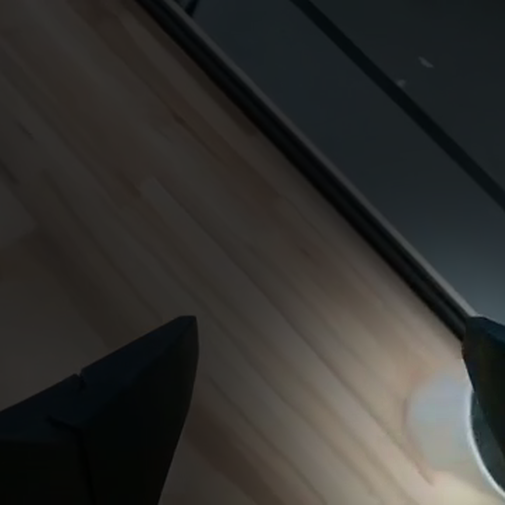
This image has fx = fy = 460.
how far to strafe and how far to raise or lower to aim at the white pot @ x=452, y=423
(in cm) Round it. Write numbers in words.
Right eleven centimetres / down nineteen centimetres
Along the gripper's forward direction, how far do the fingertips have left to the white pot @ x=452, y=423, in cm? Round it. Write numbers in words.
Nineteen centimetres
